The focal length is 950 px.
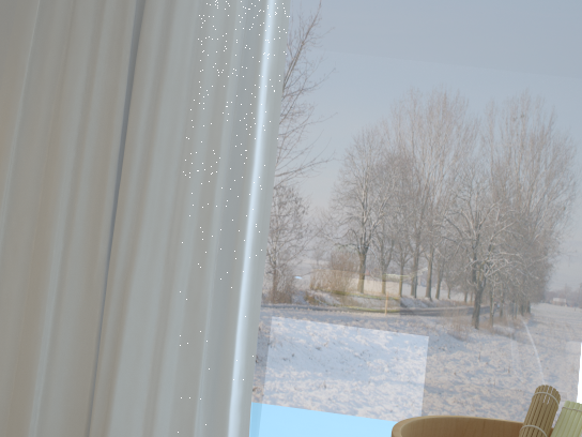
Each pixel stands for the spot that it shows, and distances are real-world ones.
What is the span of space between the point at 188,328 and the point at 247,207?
0.34 m

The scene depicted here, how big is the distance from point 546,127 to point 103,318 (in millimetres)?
1282

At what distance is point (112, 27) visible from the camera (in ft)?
7.96

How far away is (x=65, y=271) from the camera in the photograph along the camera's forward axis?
7.94ft

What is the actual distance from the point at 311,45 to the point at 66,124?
2.32ft

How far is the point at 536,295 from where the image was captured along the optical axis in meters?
2.62

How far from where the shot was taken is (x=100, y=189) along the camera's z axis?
2.43m

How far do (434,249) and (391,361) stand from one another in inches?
12.6

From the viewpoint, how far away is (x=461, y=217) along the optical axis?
8.58 ft

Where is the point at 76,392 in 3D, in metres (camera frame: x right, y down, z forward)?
(-0.54, 0.44, 2.43)

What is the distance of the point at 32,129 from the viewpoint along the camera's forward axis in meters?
2.43

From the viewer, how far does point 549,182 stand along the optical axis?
2617 millimetres

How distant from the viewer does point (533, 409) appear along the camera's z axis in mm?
1408

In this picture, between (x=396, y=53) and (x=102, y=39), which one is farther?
(x=396, y=53)

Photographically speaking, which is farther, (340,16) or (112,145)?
(340,16)

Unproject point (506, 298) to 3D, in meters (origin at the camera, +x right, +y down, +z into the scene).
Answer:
(0.57, 0.21, 2.62)

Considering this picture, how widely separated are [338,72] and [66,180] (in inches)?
31.3

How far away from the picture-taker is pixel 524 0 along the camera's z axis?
8.54 ft

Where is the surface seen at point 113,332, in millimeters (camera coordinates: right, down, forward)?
(-443, 283, 2394)

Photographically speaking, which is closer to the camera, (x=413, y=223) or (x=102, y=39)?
(x=102, y=39)

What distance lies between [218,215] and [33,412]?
0.67 metres
